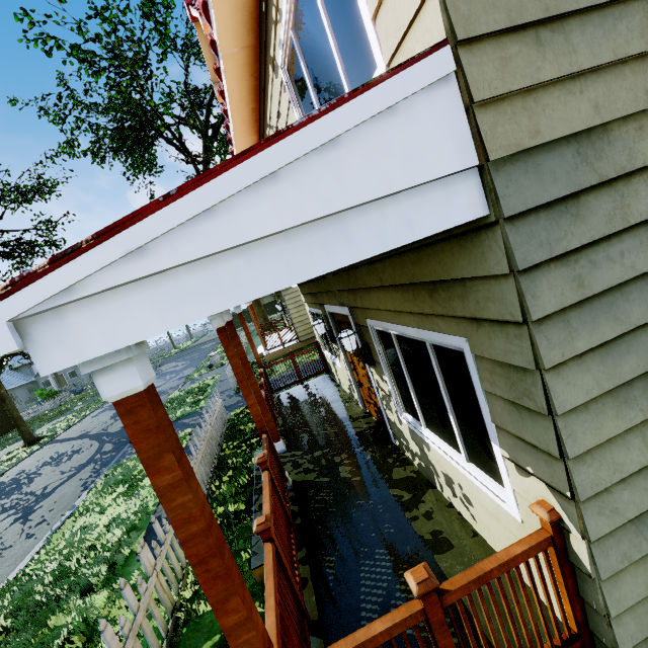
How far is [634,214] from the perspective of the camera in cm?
160

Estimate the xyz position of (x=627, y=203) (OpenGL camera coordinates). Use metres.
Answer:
(1.49, 0.59, -1.59)

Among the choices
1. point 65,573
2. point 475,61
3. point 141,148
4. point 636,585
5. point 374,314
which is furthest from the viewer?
point 141,148

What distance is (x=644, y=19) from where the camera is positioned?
1527 mm

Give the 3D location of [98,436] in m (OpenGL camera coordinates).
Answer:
(-10.23, -5.13, -14.71)

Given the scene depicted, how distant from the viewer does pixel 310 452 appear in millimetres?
5621

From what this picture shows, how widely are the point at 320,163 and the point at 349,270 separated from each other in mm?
2664

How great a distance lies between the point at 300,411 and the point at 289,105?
594 cm

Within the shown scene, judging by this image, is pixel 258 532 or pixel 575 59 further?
pixel 258 532

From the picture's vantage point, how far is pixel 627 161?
61.6 inches

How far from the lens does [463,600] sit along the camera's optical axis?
257cm

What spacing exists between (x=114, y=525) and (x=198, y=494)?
687cm

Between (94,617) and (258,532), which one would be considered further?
(94,617)

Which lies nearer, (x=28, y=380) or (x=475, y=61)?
(x=475, y=61)

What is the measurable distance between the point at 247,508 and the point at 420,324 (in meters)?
4.64

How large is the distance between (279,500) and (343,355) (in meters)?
3.07

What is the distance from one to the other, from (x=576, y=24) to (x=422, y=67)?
80 centimetres

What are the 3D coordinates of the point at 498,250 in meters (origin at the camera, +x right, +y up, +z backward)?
(0.83, 0.35, -1.54)

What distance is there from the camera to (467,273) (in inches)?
71.4

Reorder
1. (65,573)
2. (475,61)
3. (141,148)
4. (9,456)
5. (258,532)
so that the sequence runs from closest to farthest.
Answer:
(475,61)
(258,532)
(65,573)
(9,456)
(141,148)

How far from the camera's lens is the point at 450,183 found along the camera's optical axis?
1.44 m

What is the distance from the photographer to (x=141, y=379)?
1.33 meters

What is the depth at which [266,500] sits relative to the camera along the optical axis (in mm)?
3139
